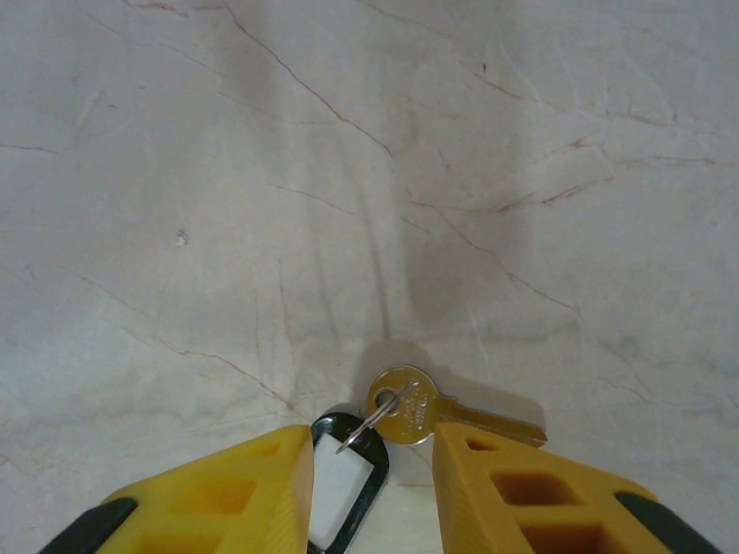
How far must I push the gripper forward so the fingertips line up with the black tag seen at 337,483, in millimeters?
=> About 10 millimeters
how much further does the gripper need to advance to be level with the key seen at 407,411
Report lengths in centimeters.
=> About 1.1 centimeters
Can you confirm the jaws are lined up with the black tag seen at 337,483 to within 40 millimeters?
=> Yes
